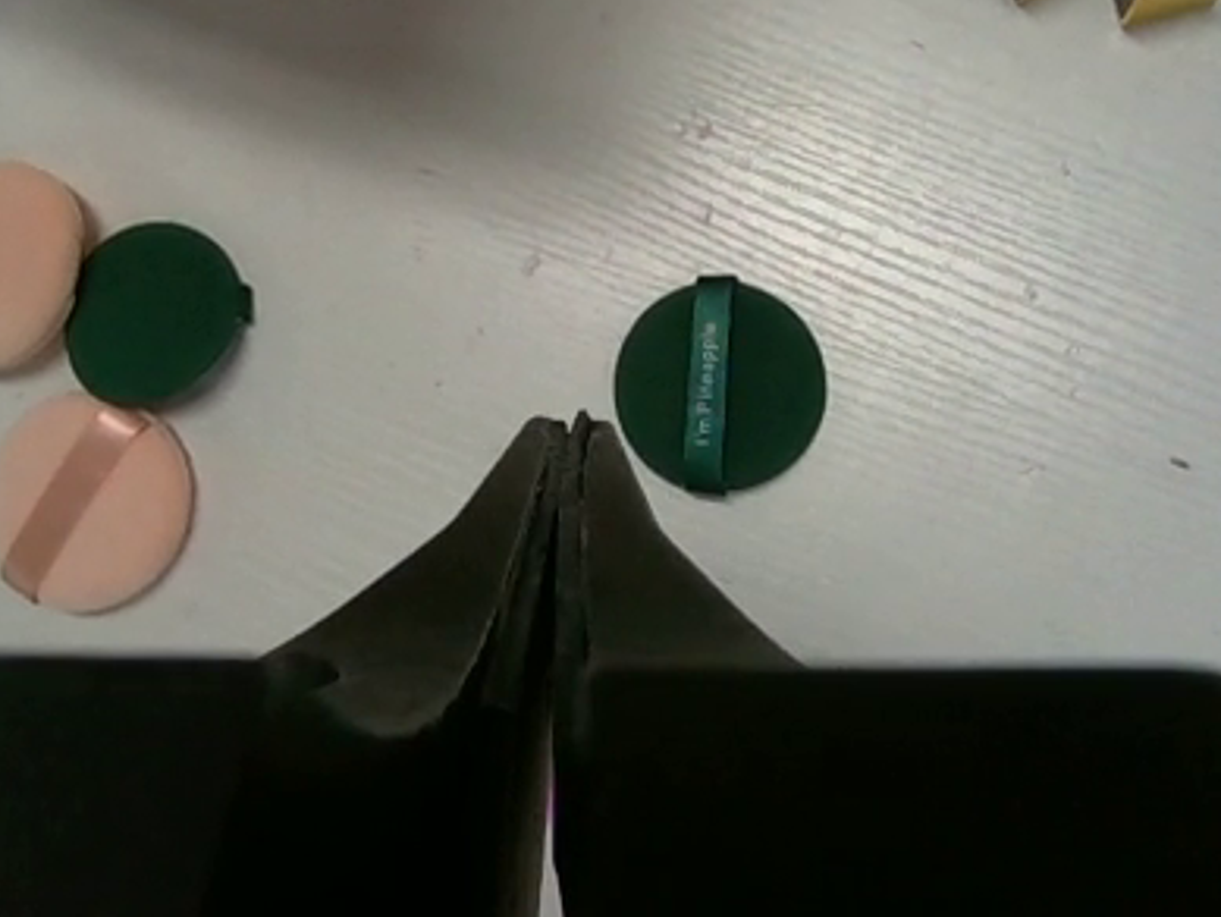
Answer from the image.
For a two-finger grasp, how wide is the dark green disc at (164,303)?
5 centimetres
